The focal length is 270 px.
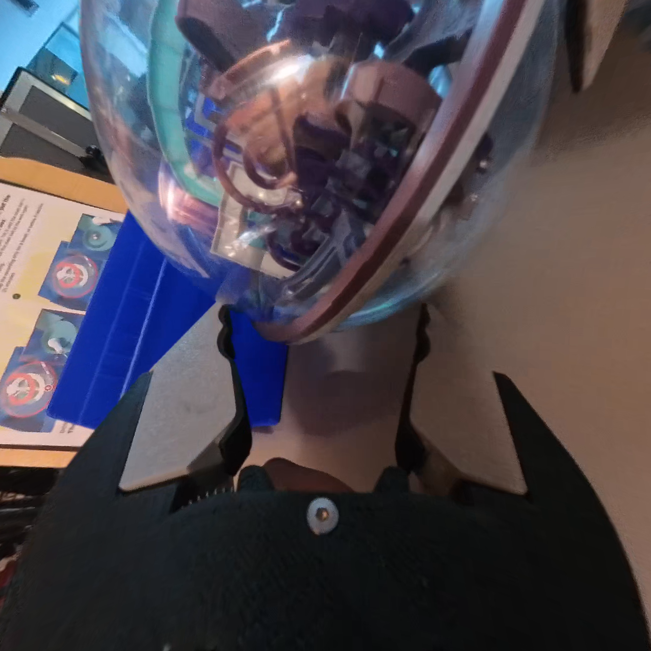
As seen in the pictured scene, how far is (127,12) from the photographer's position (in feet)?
0.213

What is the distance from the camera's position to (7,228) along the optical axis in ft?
1.022

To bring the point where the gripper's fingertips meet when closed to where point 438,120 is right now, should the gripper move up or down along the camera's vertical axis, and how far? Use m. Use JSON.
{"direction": "up", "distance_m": 0.024}

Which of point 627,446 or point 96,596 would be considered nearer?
point 96,596

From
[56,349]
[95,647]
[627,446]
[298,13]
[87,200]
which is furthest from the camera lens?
[87,200]

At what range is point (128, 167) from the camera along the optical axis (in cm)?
8.3

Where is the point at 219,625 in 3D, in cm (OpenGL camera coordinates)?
(-1.5, -4.2, -3.8)

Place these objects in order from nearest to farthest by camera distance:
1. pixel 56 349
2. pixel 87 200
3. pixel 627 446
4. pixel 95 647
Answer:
pixel 95 647 → pixel 627 446 → pixel 56 349 → pixel 87 200

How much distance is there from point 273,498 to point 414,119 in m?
0.082

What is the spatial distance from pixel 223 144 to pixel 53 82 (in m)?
7.470

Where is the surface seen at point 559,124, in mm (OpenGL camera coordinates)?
(116, 100, -135)

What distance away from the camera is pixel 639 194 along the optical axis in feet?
0.351

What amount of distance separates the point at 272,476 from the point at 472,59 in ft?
0.480

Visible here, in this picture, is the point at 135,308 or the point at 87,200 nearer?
the point at 135,308

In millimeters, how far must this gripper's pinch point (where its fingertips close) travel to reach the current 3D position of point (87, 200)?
393

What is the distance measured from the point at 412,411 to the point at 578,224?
0.381ft

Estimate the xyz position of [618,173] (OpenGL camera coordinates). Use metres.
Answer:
(0.122, 0.063, -0.114)

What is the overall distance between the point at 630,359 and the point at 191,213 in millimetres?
153

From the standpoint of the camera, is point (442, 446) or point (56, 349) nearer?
point (442, 446)

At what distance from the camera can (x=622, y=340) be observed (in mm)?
97

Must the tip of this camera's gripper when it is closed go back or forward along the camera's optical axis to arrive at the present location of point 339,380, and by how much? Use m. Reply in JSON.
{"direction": "forward", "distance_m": 0.021}

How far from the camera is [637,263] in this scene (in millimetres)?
101

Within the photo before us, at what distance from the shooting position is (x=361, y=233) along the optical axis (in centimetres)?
7.4

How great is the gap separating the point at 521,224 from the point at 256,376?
0.175 meters

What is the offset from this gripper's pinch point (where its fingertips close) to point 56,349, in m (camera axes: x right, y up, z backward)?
(-0.289, -0.040, -0.141)

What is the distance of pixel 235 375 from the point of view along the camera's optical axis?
8.5 cm

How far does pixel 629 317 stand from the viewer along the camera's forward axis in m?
0.098
